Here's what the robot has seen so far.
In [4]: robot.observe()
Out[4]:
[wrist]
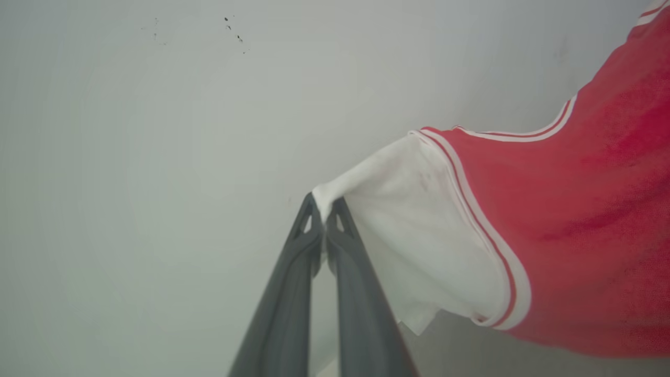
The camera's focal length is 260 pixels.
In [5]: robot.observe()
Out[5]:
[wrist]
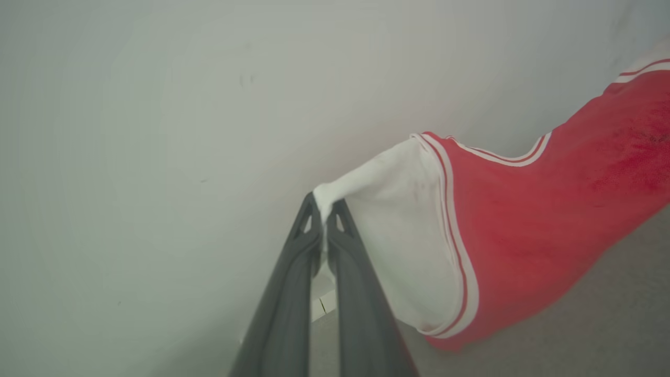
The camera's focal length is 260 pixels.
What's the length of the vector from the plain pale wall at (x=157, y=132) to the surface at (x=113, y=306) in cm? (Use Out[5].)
The distance separating the plain pale wall at (x=157, y=132) and the surface at (x=113, y=306) is roughly 31.2 centimeters.
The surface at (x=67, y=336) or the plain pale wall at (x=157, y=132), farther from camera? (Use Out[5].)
Looking at the surface at (x=67, y=336) and the plain pale wall at (x=157, y=132), the one further back is the surface at (x=67, y=336).
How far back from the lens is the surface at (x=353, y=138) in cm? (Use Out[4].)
From where the picture was taken, the surface at (x=353, y=138) is about 44.2 centimeters away.
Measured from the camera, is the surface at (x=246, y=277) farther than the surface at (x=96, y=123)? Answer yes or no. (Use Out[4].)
yes
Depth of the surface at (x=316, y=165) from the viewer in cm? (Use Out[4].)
Along the camera's viewing axis, the surface at (x=316, y=165) is 44.0 centimeters out.
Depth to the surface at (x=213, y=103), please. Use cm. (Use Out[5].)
The range from the camera to the surface at (x=213, y=103) is 29.5 centimeters.
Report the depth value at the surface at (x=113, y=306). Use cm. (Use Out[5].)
Seen from the camera, the surface at (x=113, y=306) lies at a depth of 39.0 centimeters.
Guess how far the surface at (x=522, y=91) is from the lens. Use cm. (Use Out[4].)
The scene depth at the surface at (x=522, y=91) is 51.5 centimeters.
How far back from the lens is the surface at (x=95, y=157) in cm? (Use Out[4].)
In camera coordinates, the surface at (x=95, y=157) has a depth of 33.2 centimeters.
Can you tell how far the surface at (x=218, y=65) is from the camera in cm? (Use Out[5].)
The depth of the surface at (x=218, y=65) is 27.8 centimeters.
